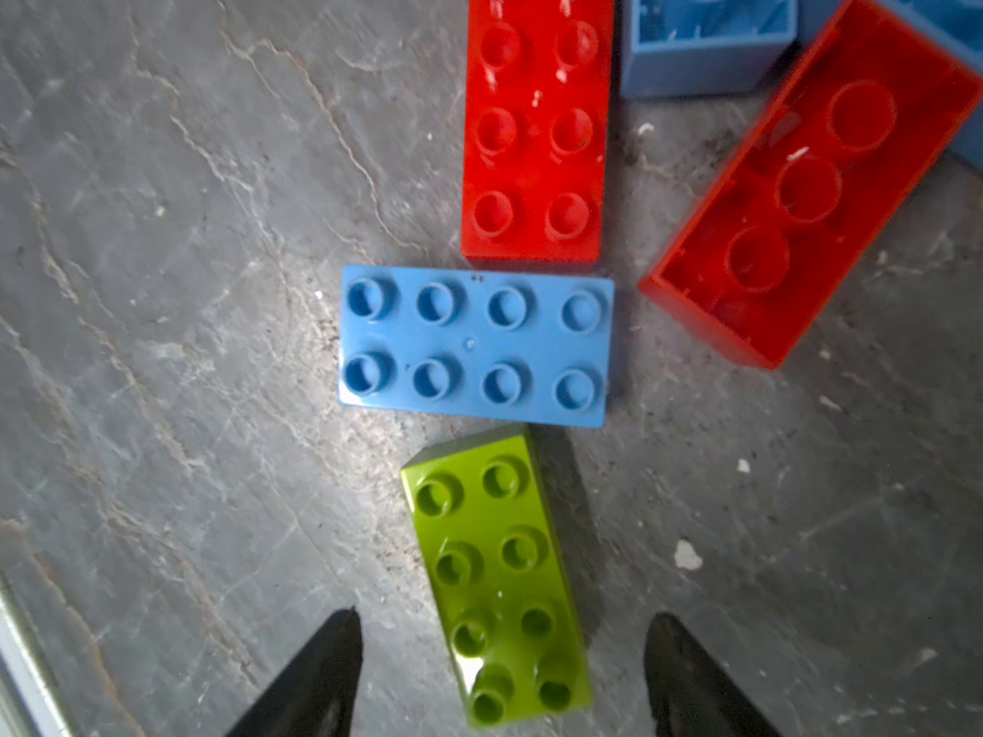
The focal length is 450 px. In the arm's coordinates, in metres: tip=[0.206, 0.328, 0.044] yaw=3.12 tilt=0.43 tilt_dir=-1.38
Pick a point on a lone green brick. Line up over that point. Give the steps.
Lone green brick: pixel (501, 578)
Where the gripper would land: (505, 600)
Offset right in the image ≈ -0.001 m
Offset up in the image ≈ 0.004 m
Image right, in the arm's axes = (cos(yaw), sin(yaw)) = (cos(3.12), sin(3.12)) = (-1.000, 0.022)
Image up, in the arm's axes = (-sin(yaw), cos(yaw)) = (-0.022, -1.000)
Move = offset right · image right + offset up · image up = -0.001 · (-1.000, 0.022) + 0.004 · (-0.022, -1.000) = (0.001, -0.004) m
Target = tip + move = (0.206, 0.328) + (0.001, -0.004) = (0.207, 0.324) m
Distance to move = √(0.001² + (-0.004)²) = 0.004 m
Already lined up (within 0.02 m)? 0.004 < 0.02, so yes
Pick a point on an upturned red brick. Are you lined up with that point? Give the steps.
Upturned red brick: pixel (816, 181)
Where the gripper would land: (505, 600)
Offset right in the image ≈ 0.065 m
Offset up in the image ≈ 0.087 m
Image right, in the arm's axes = (cos(yaw), sin(yaw)) = (cos(3.12), sin(3.12)) = (-1.000, 0.022)
Image up, in the arm's axes = (-sin(yaw), cos(yaw)) = (-0.022, -1.000)
Move = offset right · image right + offset up · image up = 0.065 · (-1.000, 0.022) + 0.087 · (-0.022, -1.000) = (-0.067, -0.086) m
Target = tip + move = (0.206, 0.328) + (-0.067, -0.086) = (0.139, 0.242) m
Distance to move = √((-0.067)² + (-0.086)²) = 0.109 m
Lined up (within 0.02 m)? 0.109 ≥ 0.02, so no
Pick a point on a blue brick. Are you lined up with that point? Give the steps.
Blue brick: pixel (473, 345)
Where the gripper would land: (505, 600)
Offset right in the image ≈ -0.007 m
Offset up in the image ≈ 0.056 m
Image right, in the arm's axes = (cos(yaw), sin(yaw)) = (cos(3.12), sin(3.12)) = (-1.000, 0.022)
Image up, in the arm's axes = (-sin(yaw), cos(yaw)) = (-0.022, -1.000)
Move = offset right · image right + offset up · image up = -0.007 · (-1.000, 0.022) + 0.056 · (-0.022, -1.000) = (0.006, -0.056) m
Target = tip + move = (0.206, 0.328) + (0.006, -0.056) = (0.212, 0.272) m
Distance to move = √(0.006² + (-0.056)²) = 0.056 m
Lined up (within 0.02 m)? 0.056 ≥ 0.02, so no
